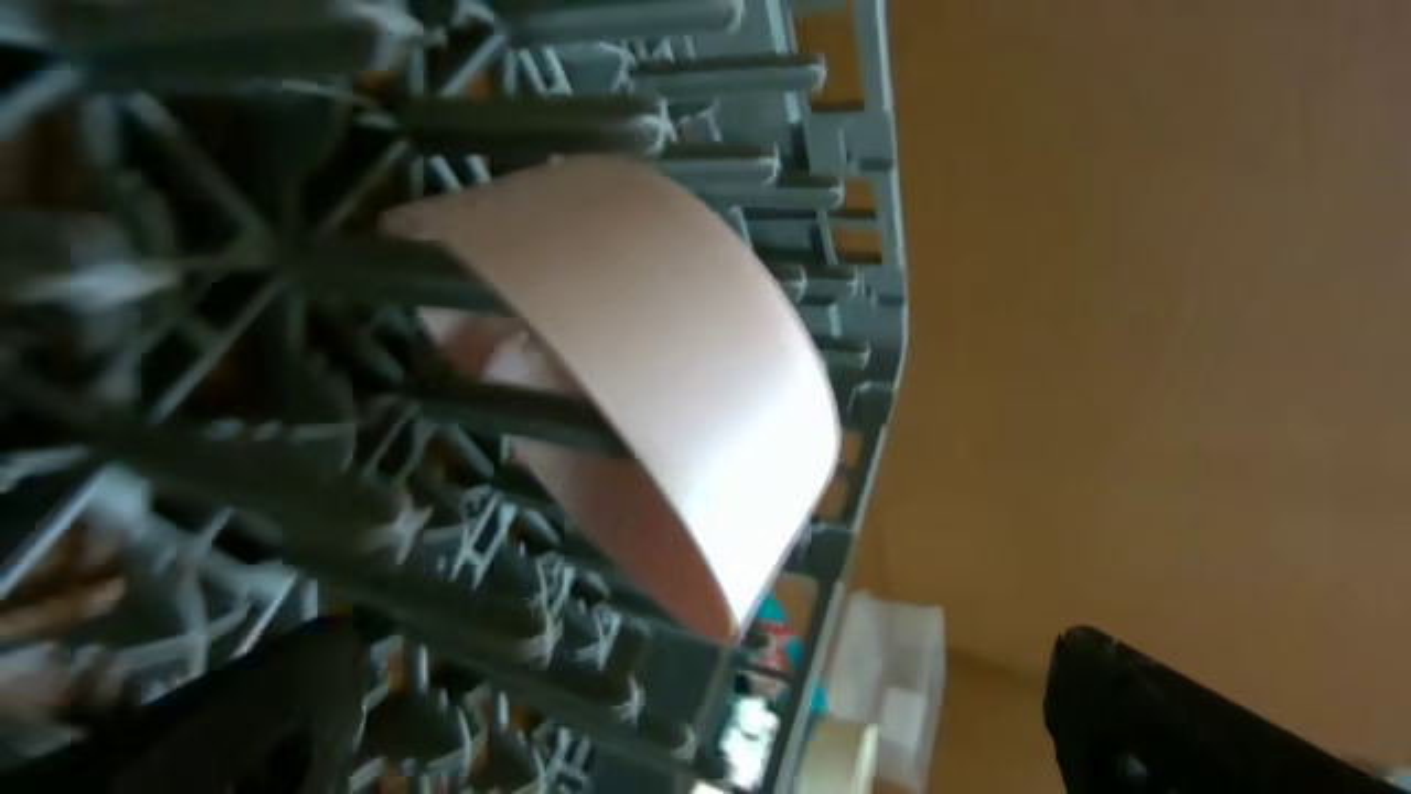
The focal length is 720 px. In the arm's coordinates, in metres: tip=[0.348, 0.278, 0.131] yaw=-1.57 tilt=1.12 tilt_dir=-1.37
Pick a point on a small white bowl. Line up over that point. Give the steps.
Small white bowl: at (662, 411)
Going straight down, the gripper lands at: (158, 478)
Error right in the image ≈ 0.032 m
Error up in the image ≈ 0.022 m
Image right, in the arm's axes = (cos(yaw), sin(yaw)) = (cos(-1.57), sin(-1.57)) = (0.001, -1.000)
Image up, in the arm's axes = (-sin(yaw), cos(yaw)) = (1.000, 0.001)
Move = error right * image right + error up * image up = 0.032 * (0.001, -1.000) + 0.022 * (1.000, 0.001) = (0.022, -0.032) m
Goal = tip + move = (0.348, 0.278) + (0.022, -0.032) = (0.370, 0.246) m
Length of the move = sqrt(0.022^2 + (-0.032)^2) = 0.039 m
Lined up already (within 0.02 m)? 0.039 >= 0.02, so no
